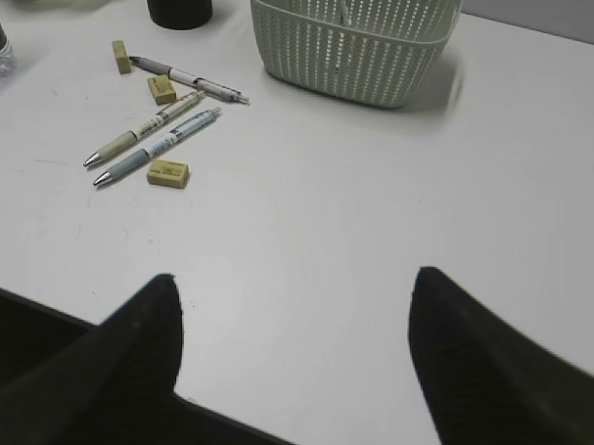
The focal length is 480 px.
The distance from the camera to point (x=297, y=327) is 0.359 metres.
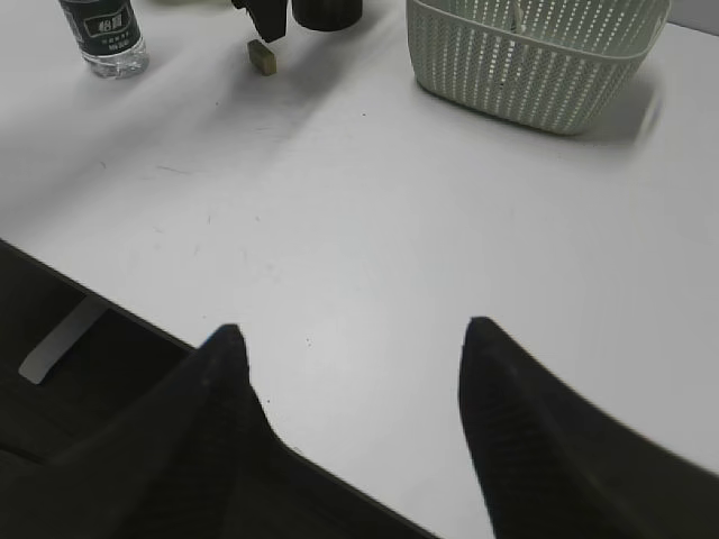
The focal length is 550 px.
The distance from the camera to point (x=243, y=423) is 0.114 metres.
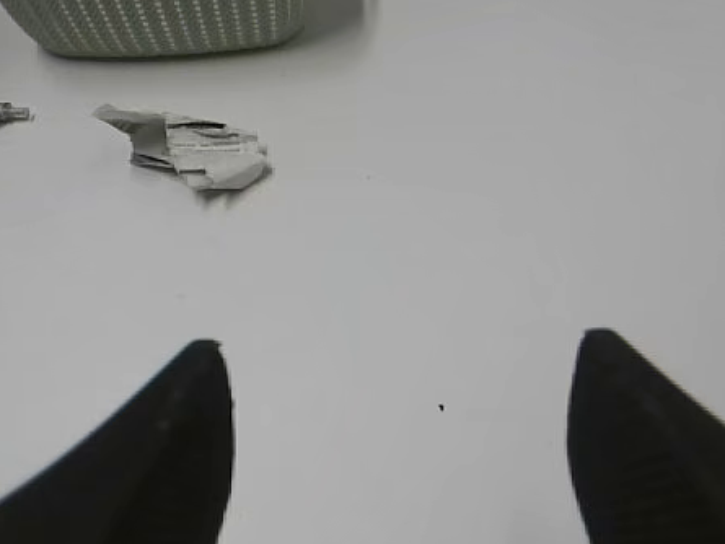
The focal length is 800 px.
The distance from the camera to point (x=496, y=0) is 0.525 metres.
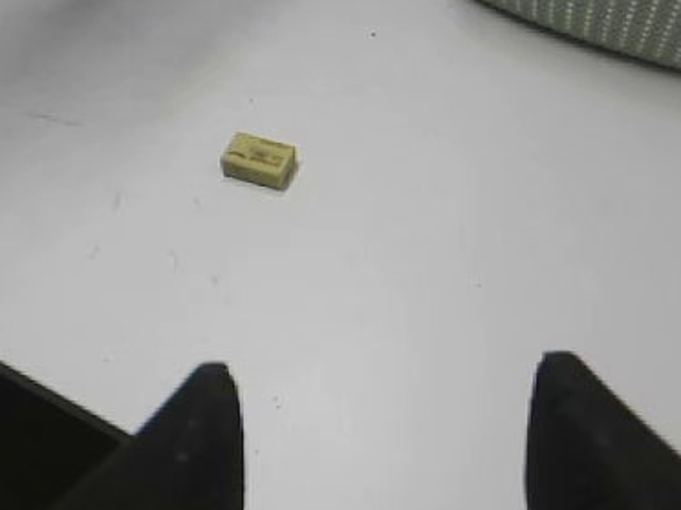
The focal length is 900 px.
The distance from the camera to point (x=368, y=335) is 0.390 metres.
